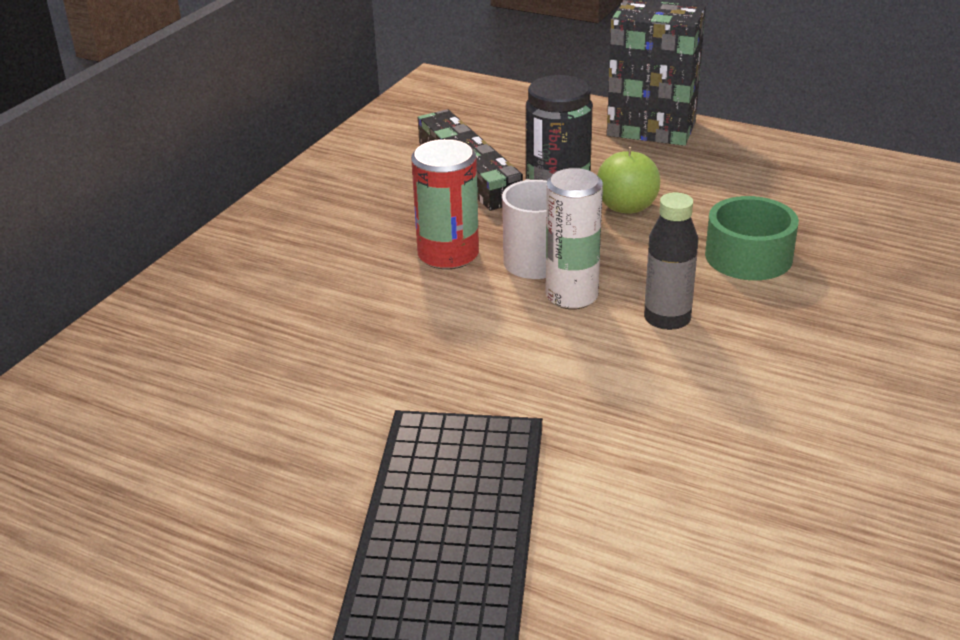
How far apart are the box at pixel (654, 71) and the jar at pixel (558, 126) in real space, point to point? About 0.24 metres apart.
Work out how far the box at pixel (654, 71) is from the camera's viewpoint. It's roughly 1.43 metres from the lens.
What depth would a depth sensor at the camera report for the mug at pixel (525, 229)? 1.20 metres.
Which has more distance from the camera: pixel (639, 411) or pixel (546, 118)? Probably pixel (546, 118).
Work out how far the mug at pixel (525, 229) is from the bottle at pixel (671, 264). About 0.17 metres.
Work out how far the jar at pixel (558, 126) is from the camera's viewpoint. Estimated at 1.25 metres.
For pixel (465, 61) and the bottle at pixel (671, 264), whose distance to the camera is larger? The more distant is pixel (465, 61).
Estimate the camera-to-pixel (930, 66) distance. Looks like 3.25 metres.
